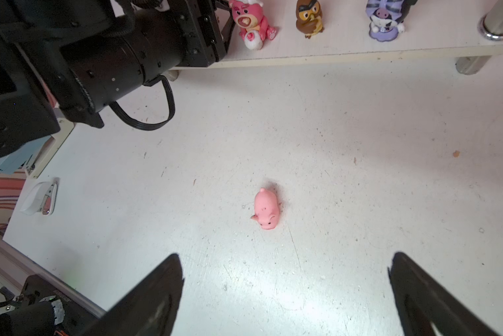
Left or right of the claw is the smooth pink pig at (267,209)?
Left
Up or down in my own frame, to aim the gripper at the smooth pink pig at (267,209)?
Down
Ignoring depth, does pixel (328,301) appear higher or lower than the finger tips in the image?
Lower
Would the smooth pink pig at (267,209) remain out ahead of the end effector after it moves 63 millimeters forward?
Yes
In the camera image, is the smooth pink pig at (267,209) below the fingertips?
No
